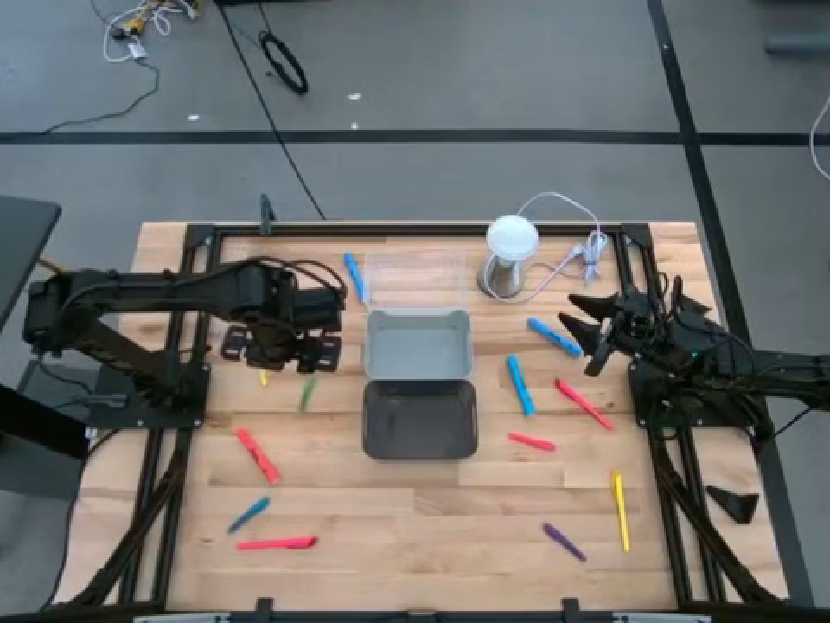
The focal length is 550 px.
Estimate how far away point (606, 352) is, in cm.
82.8
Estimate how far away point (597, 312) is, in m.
0.932
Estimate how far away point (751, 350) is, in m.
0.849
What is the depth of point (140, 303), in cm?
65.6
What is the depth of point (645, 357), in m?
0.861
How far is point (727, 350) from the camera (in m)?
0.840
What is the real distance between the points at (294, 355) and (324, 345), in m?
0.047
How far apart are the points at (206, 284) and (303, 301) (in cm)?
12.3
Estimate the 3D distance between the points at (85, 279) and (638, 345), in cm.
77.2
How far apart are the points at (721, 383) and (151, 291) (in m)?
0.812
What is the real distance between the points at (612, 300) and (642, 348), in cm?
9.2
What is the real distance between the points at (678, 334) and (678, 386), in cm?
16.5
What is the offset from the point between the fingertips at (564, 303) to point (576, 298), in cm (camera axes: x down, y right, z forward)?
-0.9, 2.3, 0.8
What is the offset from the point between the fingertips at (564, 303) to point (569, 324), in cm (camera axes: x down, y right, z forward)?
3.4, 0.1, -2.6
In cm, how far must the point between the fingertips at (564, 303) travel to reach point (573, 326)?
4.8
